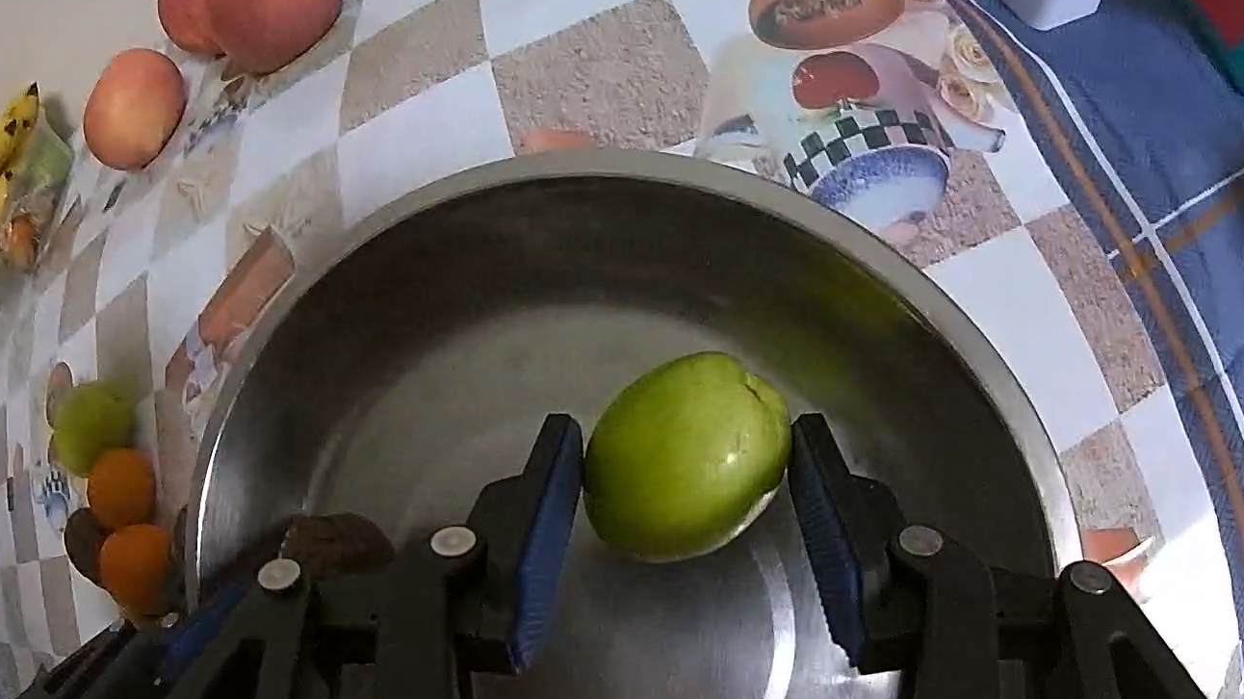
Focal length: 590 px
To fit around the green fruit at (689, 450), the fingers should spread 37 millimetres.
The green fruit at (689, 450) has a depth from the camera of 105 millimetres.
